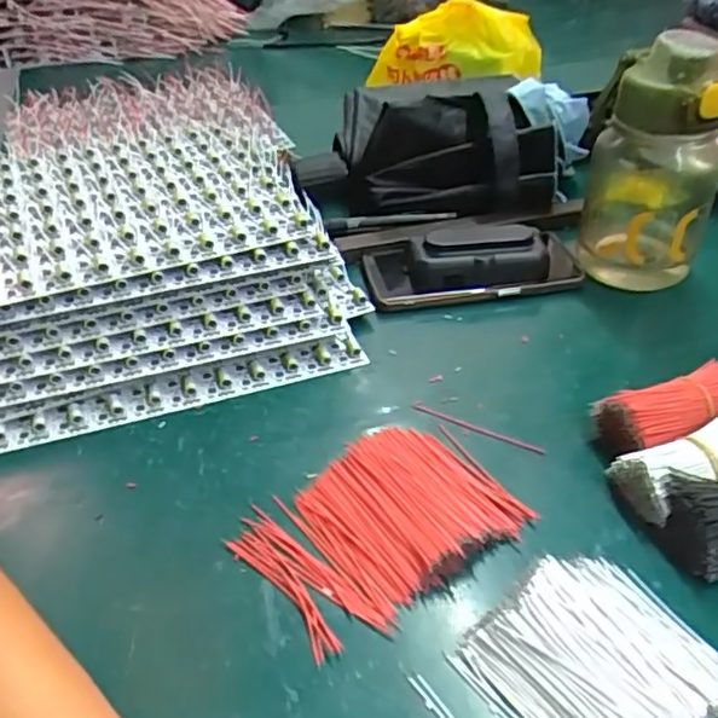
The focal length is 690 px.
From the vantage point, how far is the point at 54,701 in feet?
0.766

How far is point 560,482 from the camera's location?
1.253ft

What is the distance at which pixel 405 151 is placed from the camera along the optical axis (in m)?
0.587

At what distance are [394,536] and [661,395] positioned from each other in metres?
0.172

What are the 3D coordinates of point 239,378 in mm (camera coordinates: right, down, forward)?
(-77, 13, 447)

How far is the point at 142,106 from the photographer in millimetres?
842

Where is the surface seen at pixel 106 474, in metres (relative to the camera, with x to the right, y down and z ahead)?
(-0.143, 0.066, 0.390)

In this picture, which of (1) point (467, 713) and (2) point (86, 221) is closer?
(1) point (467, 713)

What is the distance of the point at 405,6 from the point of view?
1079 millimetres

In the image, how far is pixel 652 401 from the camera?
382mm

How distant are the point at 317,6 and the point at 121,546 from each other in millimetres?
903

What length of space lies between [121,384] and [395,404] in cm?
17.2

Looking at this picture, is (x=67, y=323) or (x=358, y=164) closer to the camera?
(x=67, y=323)

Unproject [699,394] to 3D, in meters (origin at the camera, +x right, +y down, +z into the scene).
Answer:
(0.192, 0.020, 0.388)

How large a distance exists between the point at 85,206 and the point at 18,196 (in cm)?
5.7

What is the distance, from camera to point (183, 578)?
1.100 feet

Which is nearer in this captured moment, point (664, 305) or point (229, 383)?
point (229, 383)

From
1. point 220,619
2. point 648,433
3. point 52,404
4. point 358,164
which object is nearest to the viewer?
point 220,619

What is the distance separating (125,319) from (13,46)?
2.520 ft

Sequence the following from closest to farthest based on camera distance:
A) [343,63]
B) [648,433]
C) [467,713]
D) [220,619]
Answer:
1. [467,713]
2. [220,619]
3. [648,433]
4. [343,63]

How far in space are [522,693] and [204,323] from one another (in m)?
0.284

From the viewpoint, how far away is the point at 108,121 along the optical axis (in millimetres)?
819

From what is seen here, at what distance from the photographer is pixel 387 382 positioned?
17.60 inches
